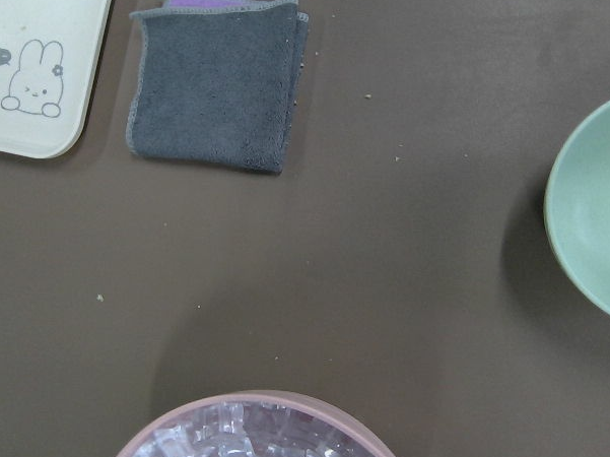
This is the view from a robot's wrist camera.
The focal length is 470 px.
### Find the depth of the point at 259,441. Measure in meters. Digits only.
0.282

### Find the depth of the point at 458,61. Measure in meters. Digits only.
0.325

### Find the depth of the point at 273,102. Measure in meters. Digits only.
0.340

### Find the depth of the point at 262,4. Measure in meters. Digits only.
0.349

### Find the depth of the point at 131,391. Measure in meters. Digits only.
0.363

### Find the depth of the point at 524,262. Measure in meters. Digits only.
0.308

